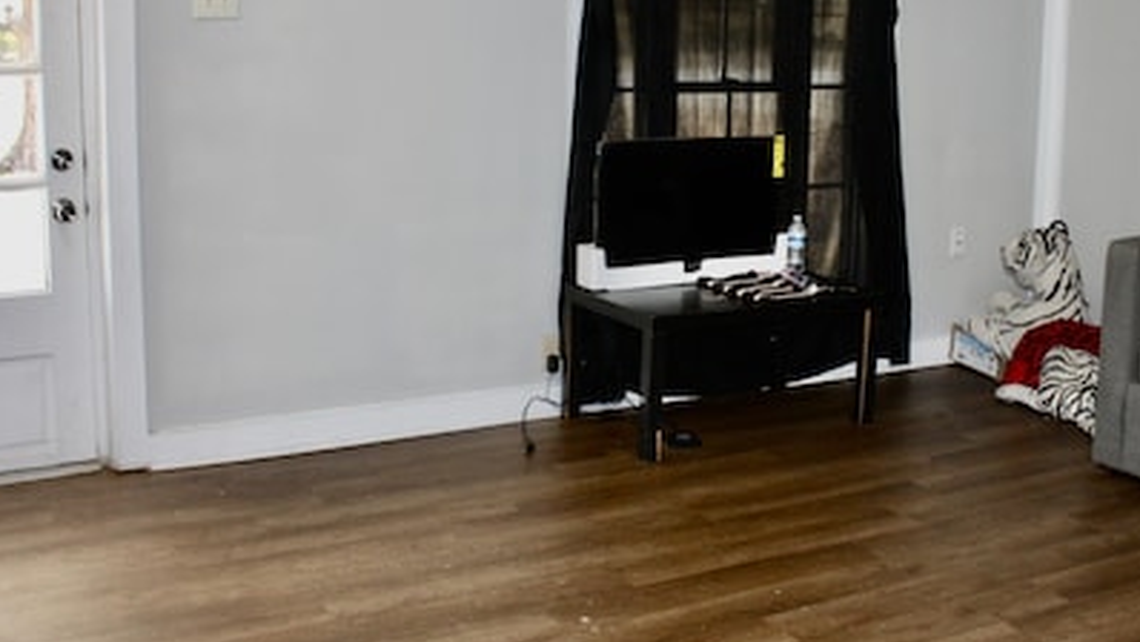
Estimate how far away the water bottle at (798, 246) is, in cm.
557.8
